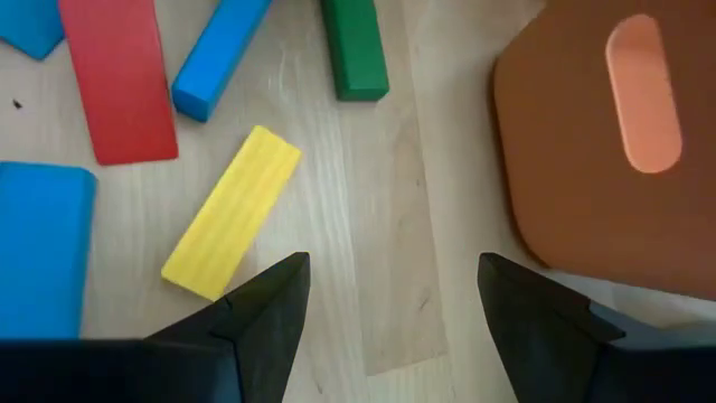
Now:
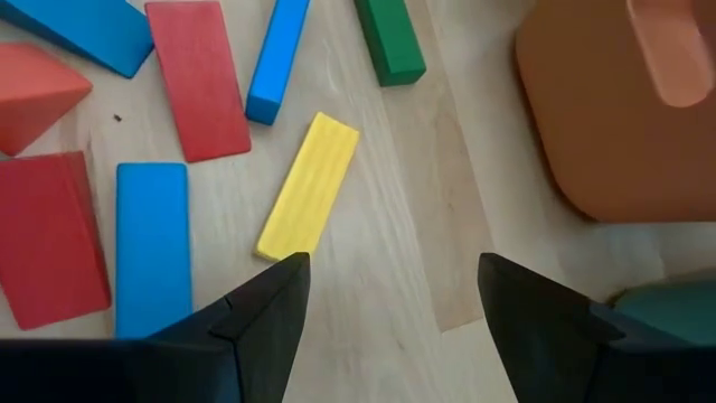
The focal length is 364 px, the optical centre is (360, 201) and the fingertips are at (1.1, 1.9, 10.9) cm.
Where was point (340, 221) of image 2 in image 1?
[269, 244]
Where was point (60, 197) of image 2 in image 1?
out of view
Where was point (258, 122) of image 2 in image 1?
[189, 117]
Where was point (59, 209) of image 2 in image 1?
out of view
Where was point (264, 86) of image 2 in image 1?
[196, 81]
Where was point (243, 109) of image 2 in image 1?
[171, 109]
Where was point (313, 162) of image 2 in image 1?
[243, 181]
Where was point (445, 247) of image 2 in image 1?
[385, 283]
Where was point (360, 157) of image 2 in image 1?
[303, 175]
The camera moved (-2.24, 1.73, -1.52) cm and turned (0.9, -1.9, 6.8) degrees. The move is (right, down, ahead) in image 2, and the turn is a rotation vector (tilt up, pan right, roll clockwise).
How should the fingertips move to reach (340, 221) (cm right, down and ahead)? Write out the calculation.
Match in image 1: (269, 244)
Lens distortion: small
Without the rotation = (269, 244) rotated by (-0.9, 1.9, -6.8) degrees = (288, 259)
Disparity in x = 288 - 340 = -52 px
Pixels from centre = 288 - 360 = -72 px
Depth = (focal length * move right - pixels from centre * move ahead) / disparity = (364 * (-2.24) - (-72) * (-1.52)) / (-52) = (-815.36 - 109.44) / (-52) = -924.8 / (-52) = 17.8 cm
Right of the camera = (x - centre x) * depth / focal length = (340 - 360) * 17.8 / 364 = -1.0 cm
Down from the camera = (y - centre y) * depth / focal length = (221 - 201) * 17.8 / 364 = 1.0 cm
From the fingertips = (right, down, depth) - fingertips = (-1.0, 1.0, 17.8) - (1.1, 1.9, 10.9) = (-2.1, -0.9, 6.9) cm
Between the fingers? no
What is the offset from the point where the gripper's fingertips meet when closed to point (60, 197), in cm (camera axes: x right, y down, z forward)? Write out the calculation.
Match in image 1: out of view, so can't triangulate
Depth by eye ≈ 12.6 cm
Right of the camera = (x - centre x) * depth / focal length = (60 - 360) * 12.6 / 364 = -10.4 cm
Down from the camera = (y - centre y) * depth / focal length = (197 - 201) * 12.6 / 364 = -0.1 cm
From the fingertips = (right, down, depth) - fingertips = (-10.4, -0.1, 12.6) - (1.1, 1.9, 10.9) = (-11.5, -2.0, 1.7) cm
Between the fingers? no
